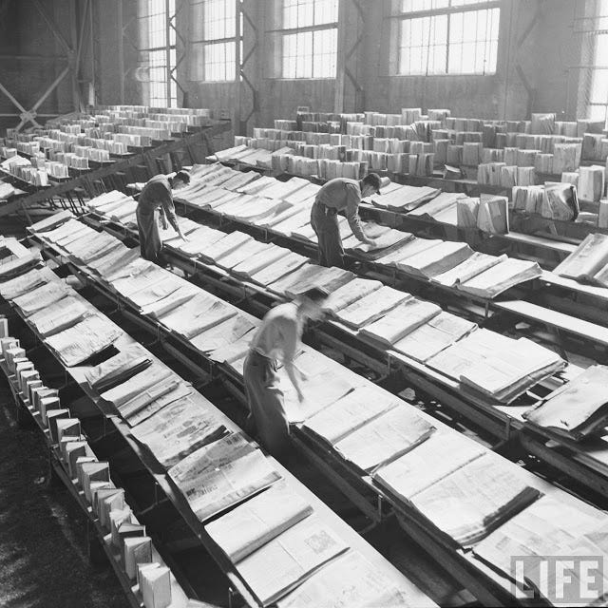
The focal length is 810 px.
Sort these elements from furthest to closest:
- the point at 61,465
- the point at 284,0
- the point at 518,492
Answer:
the point at 284,0 > the point at 61,465 > the point at 518,492

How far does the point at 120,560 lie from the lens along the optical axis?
18.5 feet

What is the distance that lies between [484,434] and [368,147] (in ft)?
21.4

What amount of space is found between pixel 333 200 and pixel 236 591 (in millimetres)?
5288

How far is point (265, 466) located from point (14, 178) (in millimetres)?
15511

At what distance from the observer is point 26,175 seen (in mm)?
18172

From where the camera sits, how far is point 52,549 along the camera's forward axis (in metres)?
6.48

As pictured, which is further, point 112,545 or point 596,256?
point 596,256

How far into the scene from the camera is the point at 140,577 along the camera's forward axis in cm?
523

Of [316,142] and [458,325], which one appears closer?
[458,325]

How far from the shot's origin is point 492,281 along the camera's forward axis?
26.2 ft

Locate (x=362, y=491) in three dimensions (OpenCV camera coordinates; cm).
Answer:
(45, 145, 627)

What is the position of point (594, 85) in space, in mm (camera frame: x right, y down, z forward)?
(4579, -3455, 12789)

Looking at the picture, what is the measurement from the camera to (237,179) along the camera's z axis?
1427 centimetres

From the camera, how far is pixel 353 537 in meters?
5.33

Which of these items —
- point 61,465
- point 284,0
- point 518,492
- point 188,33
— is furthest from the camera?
point 188,33

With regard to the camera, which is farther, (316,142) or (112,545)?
(316,142)

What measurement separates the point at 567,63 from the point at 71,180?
1027 cm

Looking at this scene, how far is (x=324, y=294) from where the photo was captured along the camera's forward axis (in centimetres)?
623

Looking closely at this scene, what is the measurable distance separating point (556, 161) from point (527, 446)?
5007 millimetres

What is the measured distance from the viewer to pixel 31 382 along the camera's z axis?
27.8ft

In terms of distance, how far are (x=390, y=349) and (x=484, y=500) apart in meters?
2.48

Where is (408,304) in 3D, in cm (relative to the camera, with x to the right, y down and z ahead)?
(105, 0, 818)
